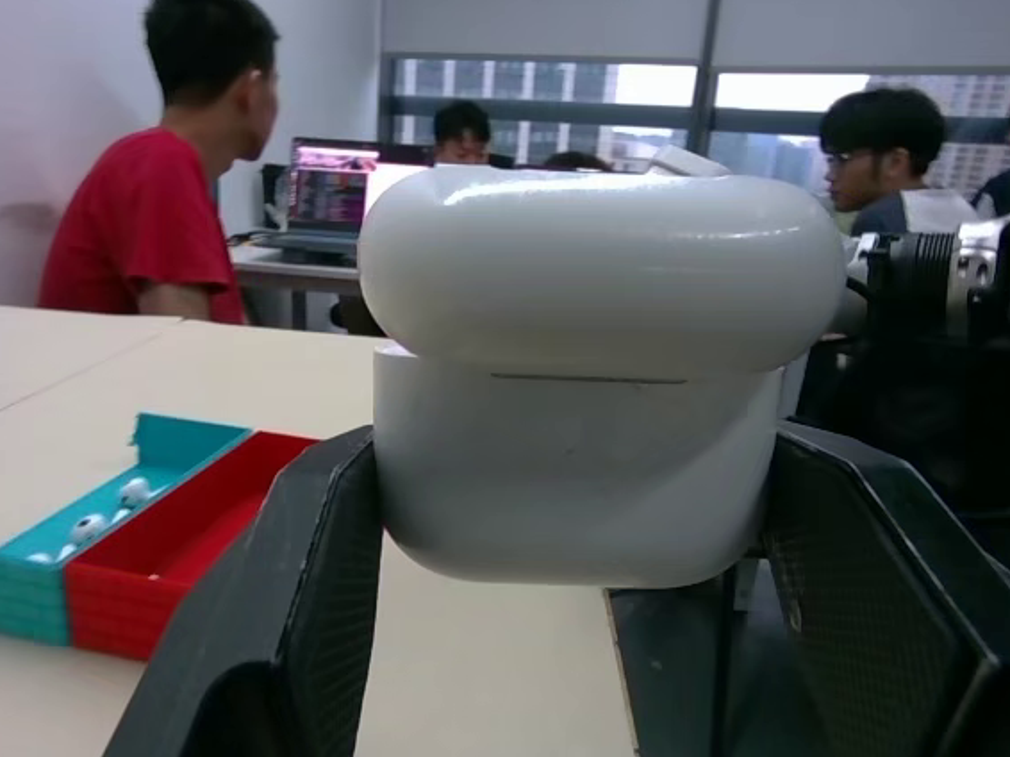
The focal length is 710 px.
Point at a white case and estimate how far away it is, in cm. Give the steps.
Pixel: (598, 391)
Edge pixels: (592, 584), (604, 175)
Apparent size = sqrt((604 - 592)^2 + (584 - 175)^2) = 409 px
Actual size ≈ 5.0 cm
Depth = focal length * actual size / apparent size = 710 * 5.0 / 409 = 8.7 cm
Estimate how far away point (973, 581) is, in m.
0.061
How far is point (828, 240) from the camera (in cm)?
7.3
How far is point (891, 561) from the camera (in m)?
0.065
